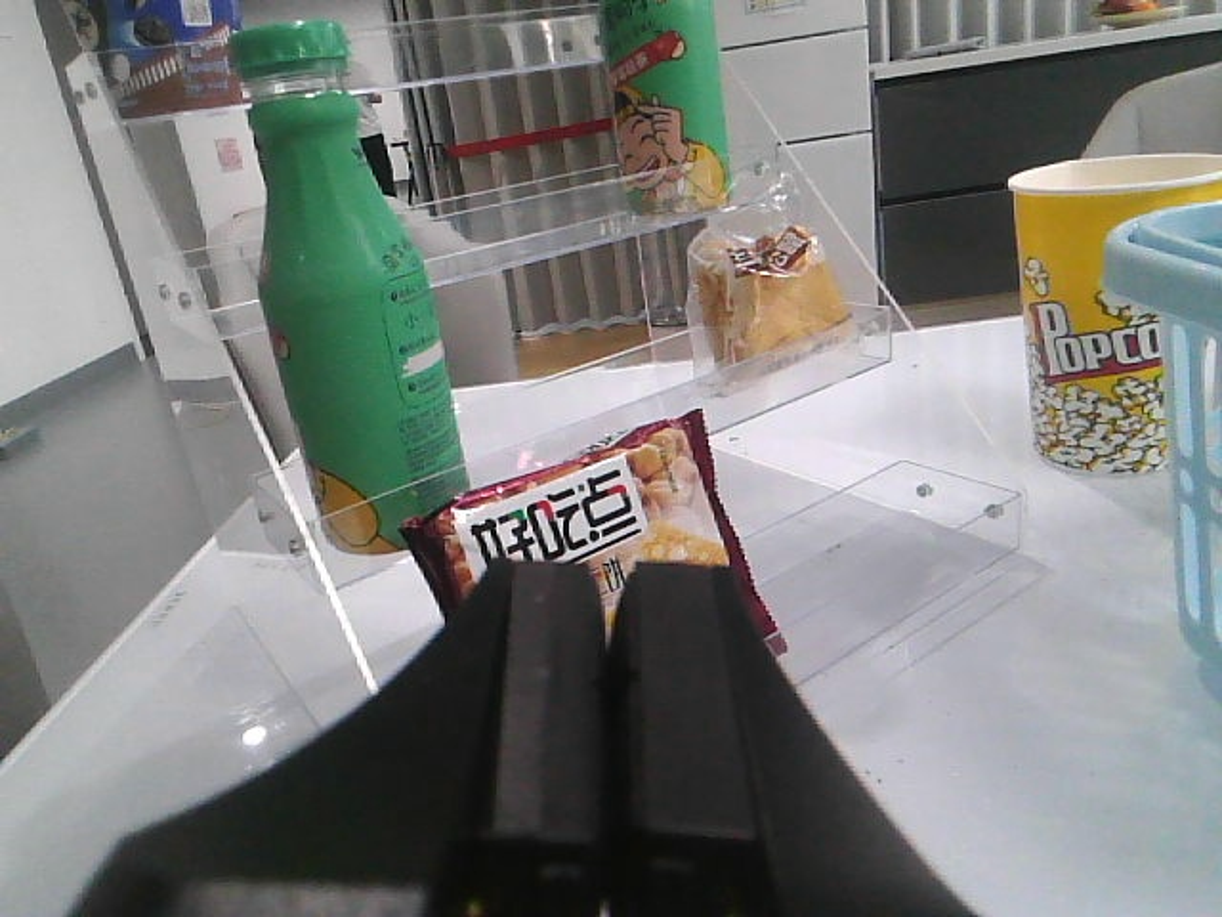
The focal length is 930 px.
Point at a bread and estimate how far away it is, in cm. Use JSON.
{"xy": [768, 291], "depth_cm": 50.2}
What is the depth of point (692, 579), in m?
0.109
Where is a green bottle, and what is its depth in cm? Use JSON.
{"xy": [354, 325], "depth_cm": 35.6}
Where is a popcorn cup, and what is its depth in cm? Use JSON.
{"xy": [1108, 316], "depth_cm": 53.6}
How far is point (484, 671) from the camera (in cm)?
9.0
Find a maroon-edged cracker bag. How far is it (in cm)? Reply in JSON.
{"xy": [594, 518], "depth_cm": 37.8}
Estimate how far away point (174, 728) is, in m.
0.467
